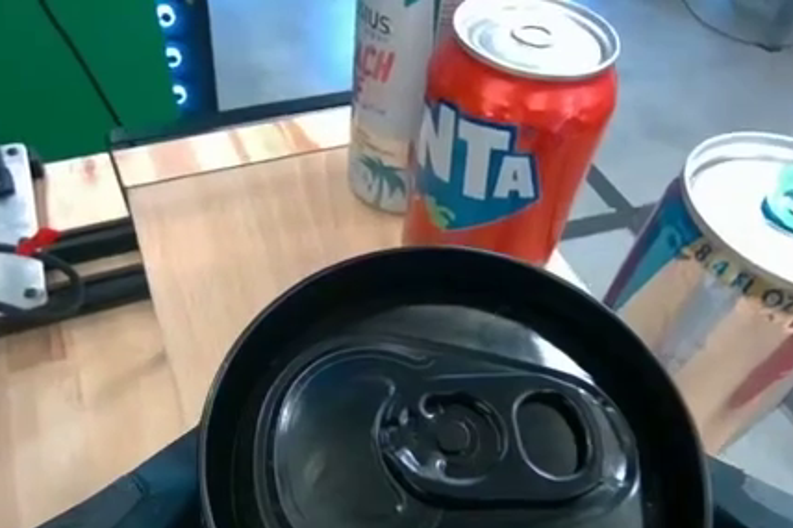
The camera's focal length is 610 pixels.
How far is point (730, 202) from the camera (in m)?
0.129
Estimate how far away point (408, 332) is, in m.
0.079
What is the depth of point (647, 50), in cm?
250.0
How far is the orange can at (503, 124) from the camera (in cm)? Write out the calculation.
True size ≈ 6.1 cm
Edge pixels: (421, 112), (601, 140)
Size in pixels = √((601 − 421)² + (140 − 112)²) = 182 px
Distance from the camera = focal length × true size ÷ size in pixels = 610 × 6.1 ÷ 182 = 20.4 cm
